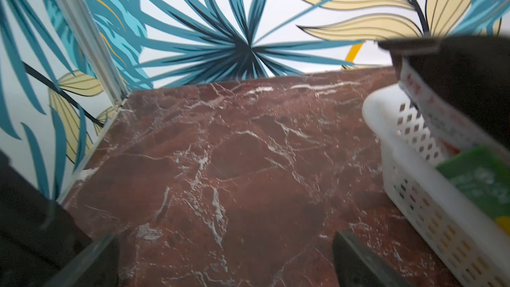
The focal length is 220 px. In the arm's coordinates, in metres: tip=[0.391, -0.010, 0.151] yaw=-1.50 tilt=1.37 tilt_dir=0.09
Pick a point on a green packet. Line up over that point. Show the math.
Green packet: pixel (477, 173)
Going straight down, the gripper lands: below the picture
Gap right in the picture ≈ 0.141 m
Gap up in the picture ≈ 0.035 m
Picture right, in the arm's axes = (cos(yaw), sin(yaw)) = (cos(-1.50), sin(-1.50)) = (0.071, -0.997)
Picture up, in the arm's axes = (-sin(yaw), cos(yaw)) = (0.997, 0.071)
Move = gap right * picture right + gap up * picture up = 0.141 * (0.071, -0.997) + 0.035 * (0.997, 0.071) = (0.045, -0.138) m
Goal = tip + move = (0.391, -0.010) + (0.045, -0.138) = (0.436, -0.148) m
Distance to move = sqrt(0.045^2 + (-0.138)^2) = 0.145 m
Lined up already (within 0.02 m)? 0.145 >= 0.02, so no
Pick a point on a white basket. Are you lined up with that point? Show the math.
White basket: pixel (483, 243)
Going straight down, the gripper lands: below the picture
Gap right in the picture ≈ 0.134 m
Gap up in the picture ≈ 0.010 m
Picture right, in the arm's axes = (cos(yaw), sin(yaw)) = (cos(-1.50), sin(-1.50)) = (0.071, -0.997)
Picture up, in the arm's axes = (-sin(yaw), cos(yaw)) = (0.997, 0.071)
Move = gap right * picture right + gap up * picture up = 0.134 * (0.071, -0.997) + 0.010 * (0.997, 0.071) = (0.019, -0.133) m
Goal = tip + move = (0.391, -0.010) + (0.019, -0.133) = (0.410, -0.143) m
Distance to move = sqrt(0.019^2 + (-0.133)^2) = 0.134 m
Lined up (within 0.02 m)? 0.134 >= 0.02, so no
